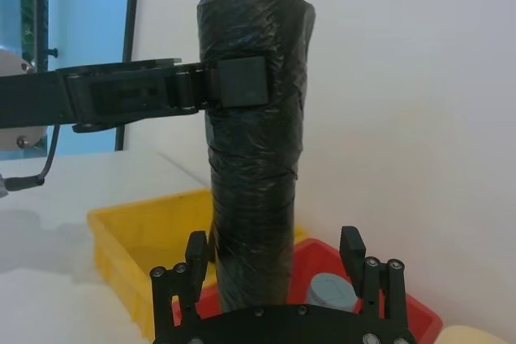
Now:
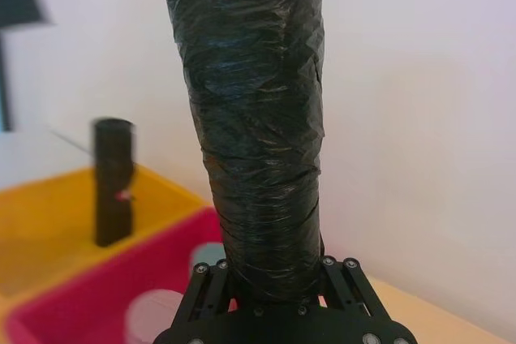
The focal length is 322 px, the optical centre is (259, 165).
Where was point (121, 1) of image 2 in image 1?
hidden
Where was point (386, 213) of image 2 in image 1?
[502, 267]
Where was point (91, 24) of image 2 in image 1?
hidden
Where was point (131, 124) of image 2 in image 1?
hidden
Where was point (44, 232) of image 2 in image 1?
[164, 242]
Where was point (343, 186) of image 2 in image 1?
[453, 233]
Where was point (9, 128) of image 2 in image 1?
[120, 146]
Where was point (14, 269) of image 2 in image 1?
[145, 272]
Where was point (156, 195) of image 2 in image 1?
hidden
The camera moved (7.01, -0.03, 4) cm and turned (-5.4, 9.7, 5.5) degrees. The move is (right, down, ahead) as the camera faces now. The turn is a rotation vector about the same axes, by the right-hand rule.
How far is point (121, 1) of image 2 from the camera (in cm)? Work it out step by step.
Match in image 1: hidden, so can't triangulate
Depth by eye ≈ 50.4 cm
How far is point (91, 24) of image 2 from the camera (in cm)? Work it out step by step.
Match in image 1: hidden, so can't triangulate
Depth by eye ≈ 55.7 cm
